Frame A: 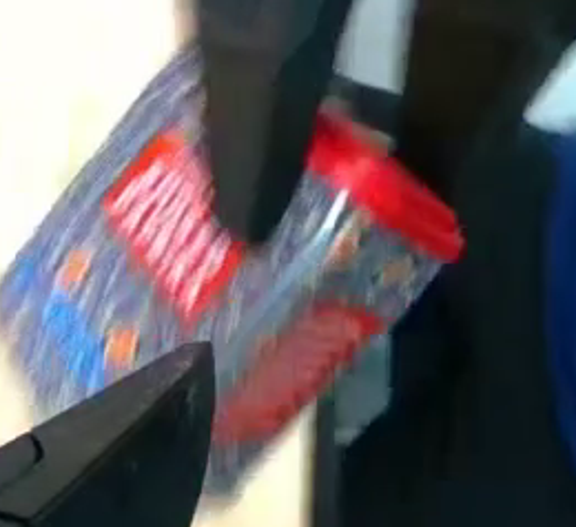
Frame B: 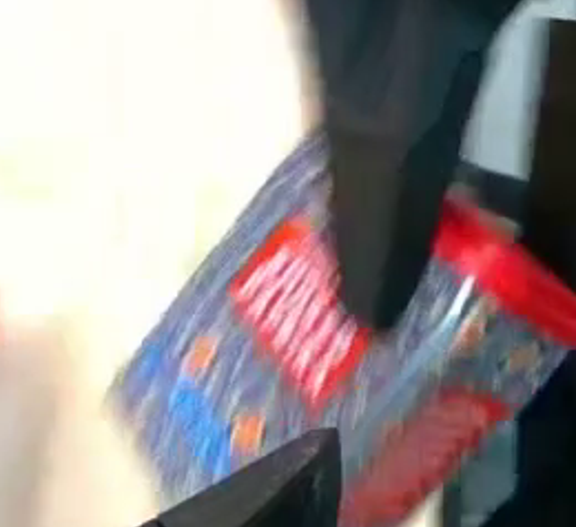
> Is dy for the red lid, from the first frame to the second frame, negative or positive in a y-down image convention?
positive
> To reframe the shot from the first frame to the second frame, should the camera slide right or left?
left
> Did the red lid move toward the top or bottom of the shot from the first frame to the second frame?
bottom
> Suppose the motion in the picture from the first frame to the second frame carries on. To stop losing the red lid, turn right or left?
right
